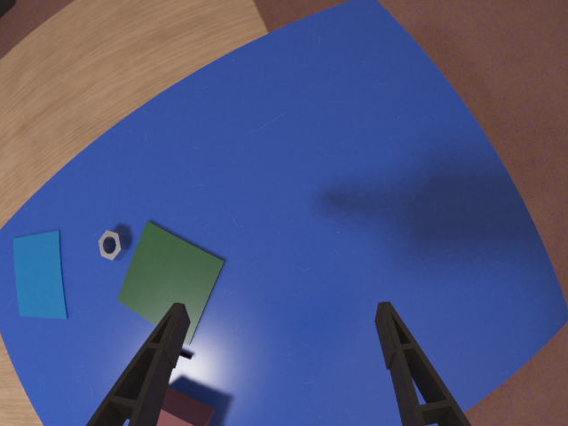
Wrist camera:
The distance between the lens and the block at 183,411 is 0.218 meters.
The range from the camera to the spot at pixel 364,415 is 0.230 meters.
The estimated distance from the block at 183,411 to the nut at 107,242 is 0.171 meters.
The spot at pixel 77,173 appears at a camera distance of 0.287 meters.
